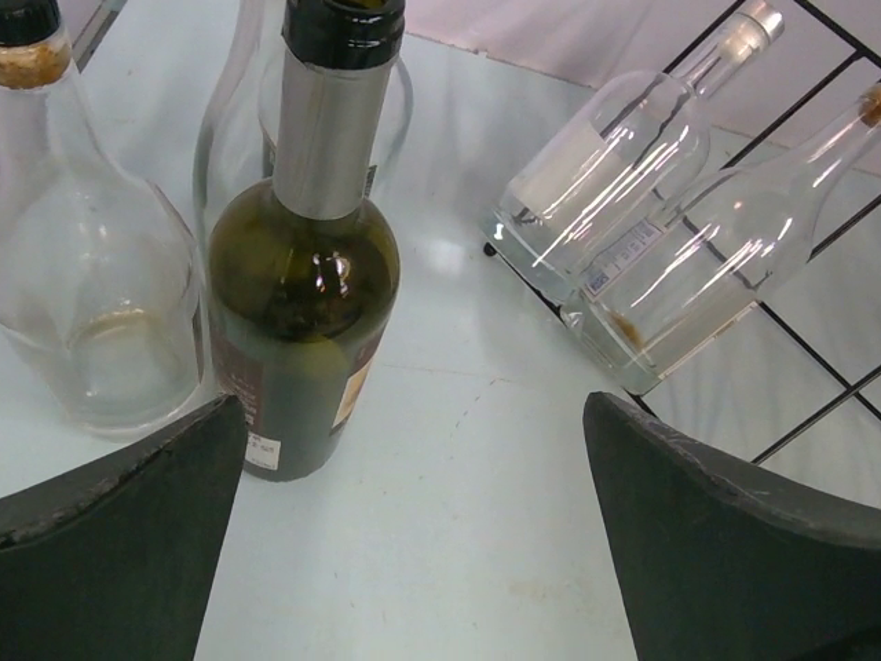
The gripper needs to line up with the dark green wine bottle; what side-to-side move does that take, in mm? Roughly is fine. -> 35 mm to the left.
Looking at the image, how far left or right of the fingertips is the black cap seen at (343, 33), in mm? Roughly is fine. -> 14 mm to the left.
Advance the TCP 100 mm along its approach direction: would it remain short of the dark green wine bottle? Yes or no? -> No.
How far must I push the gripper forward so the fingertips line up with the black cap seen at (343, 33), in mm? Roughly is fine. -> 57 mm.
